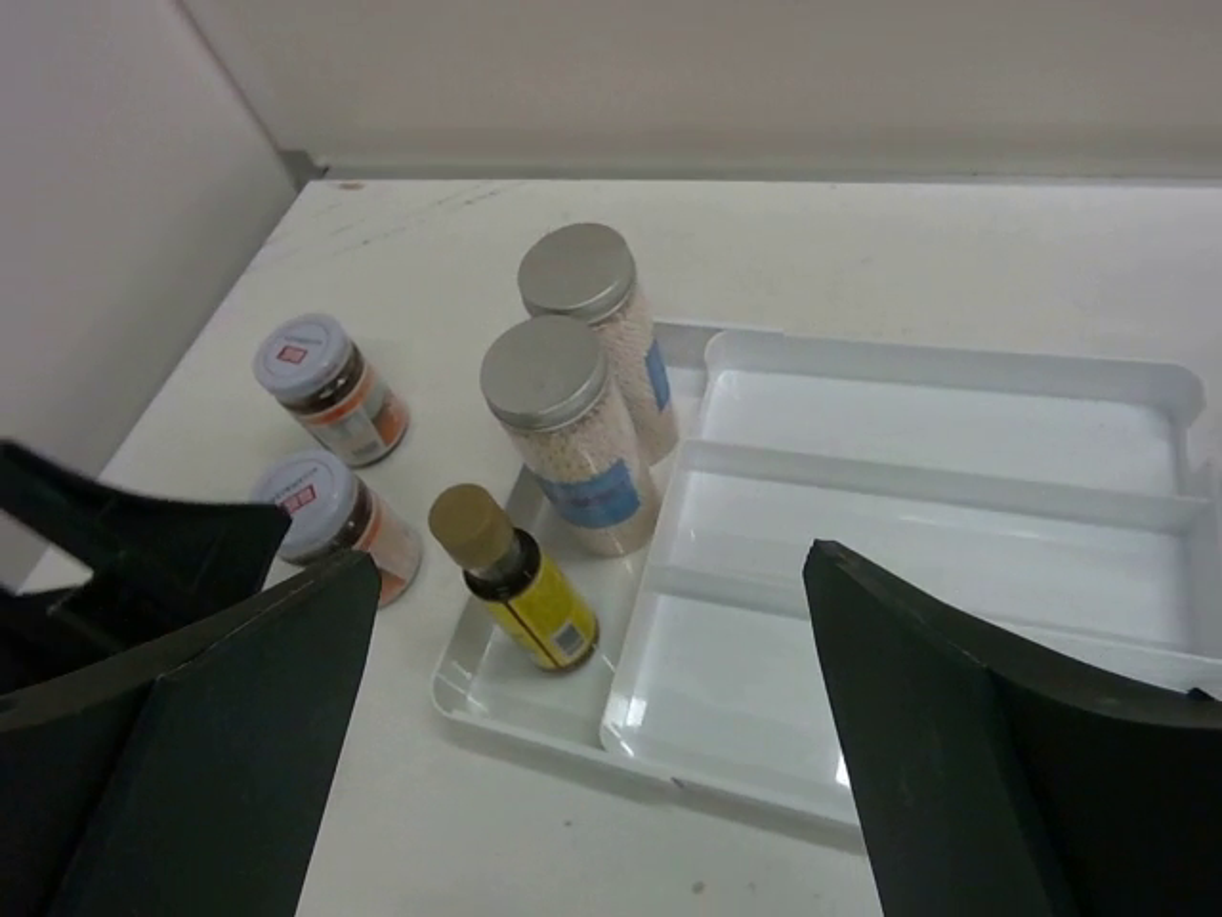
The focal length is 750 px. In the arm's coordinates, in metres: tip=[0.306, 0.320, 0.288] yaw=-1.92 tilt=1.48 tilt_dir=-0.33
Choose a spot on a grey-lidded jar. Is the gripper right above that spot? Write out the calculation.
Grey-lidded jar: at (579, 272)
Where the gripper would land: (740, 811)
Offset right in the image ≈ -0.036 m
Offset up in the image ≈ 0.215 m
Image right, in the arm's axes = (cos(yaw), sin(yaw)) = (cos(-1.92), sin(-1.92)) = (-0.342, -0.940)
Image up, in the arm's axes = (-sin(yaw), cos(yaw)) = (0.940, -0.342)
Move = offset right · image right + offset up · image up = -0.036 · (-0.342, -0.940) + 0.215 · (0.940, -0.342) = (0.214, -0.040) m
New position = tip + move = (0.306, 0.320) + (0.214, -0.040) = (0.520, 0.280) m
Distance to move = √(0.214² + (-0.040)²) = 0.218 m
Lined up (within 0.02 m)? 0.218 ≥ 0.02, so no
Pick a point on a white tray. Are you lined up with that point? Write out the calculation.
White tray: at (875, 447)
Where the gripper would land: (740, 811)
Offset right in the image ≈ 0.102 m
Offset up in the image ≈ 0.191 m
Image right, in the arm's axes = (cos(yaw), sin(yaw)) = (cos(-1.92), sin(-1.92)) = (-0.342, -0.940)
Image up, in the arm's axes = (-sin(yaw), cos(yaw)) = (0.940, -0.342)
Move = offset right · image right + offset up · image up = 0.102 · (-0.342, -0.940) + 0.191 · (0.940, -0.342) = (0.145, -0.161) m
New position = tip + move = (0.306, 0.320) + (0.145, -0.161) = (0.451, 0.159) m
Distance to move = √(0.145² + (-0.161)²) = 0.217 m
Lined up (within 0.02 m)? 0.217 ≥ 0.02, so no
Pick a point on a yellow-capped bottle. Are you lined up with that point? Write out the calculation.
Yellow-capped bottle: at (531, 600)
Where the gripper would land: (740, 811)
Offset right in the image ≈ -0.076 m
Offset up in the image ≈ 0.077 m
Image right, in the arm's axes = (cos(yaw), sin(yaw)) = (cos(-1.92), sin(-1.92)) = (-0.342, -0.940)
Image up, in the arm's axes = (-sin(yaw), cos(yaw)) = (0.940, -0.342)
Move = offset right · image right + offset up · image up = -0.076 · (-0.342, -0.940) + 0.077 · (0.940, -0.342) = (0.098, 0.045) m
New position = tip + move = (0.306, 0.320) + (0.098, 0.045) = (0.404, 0.365) m
Distance to move = √(0.098² + 0.045²) = 0.108 m
Lined up (within 0.02 m)? 0.108 ≥ 0.02, so no
